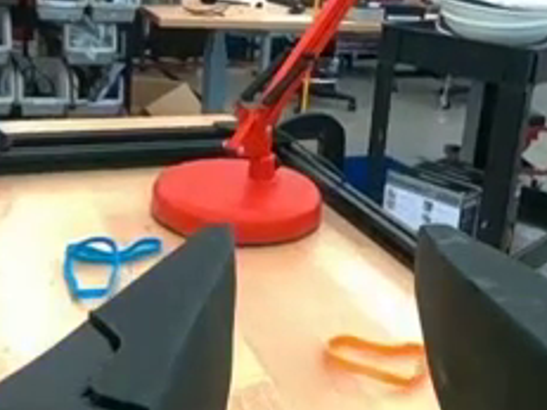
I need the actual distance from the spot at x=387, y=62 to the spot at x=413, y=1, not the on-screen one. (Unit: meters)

about 0.990 meters

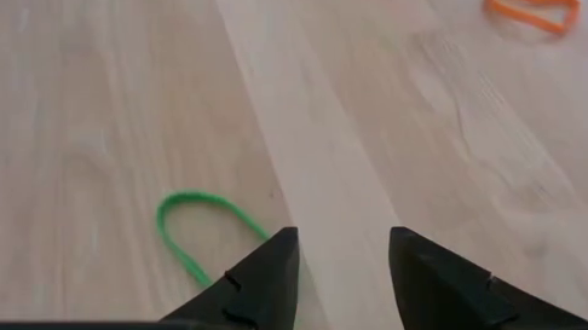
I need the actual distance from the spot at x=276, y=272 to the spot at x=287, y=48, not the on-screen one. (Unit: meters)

about 0.183 meters

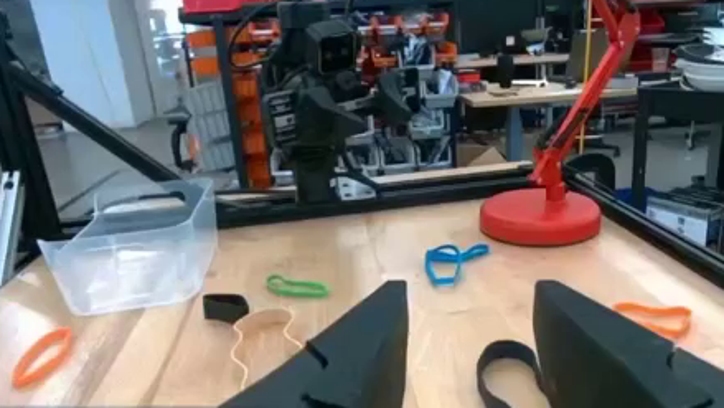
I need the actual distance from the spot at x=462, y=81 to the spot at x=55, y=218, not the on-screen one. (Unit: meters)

about 1.977 meters

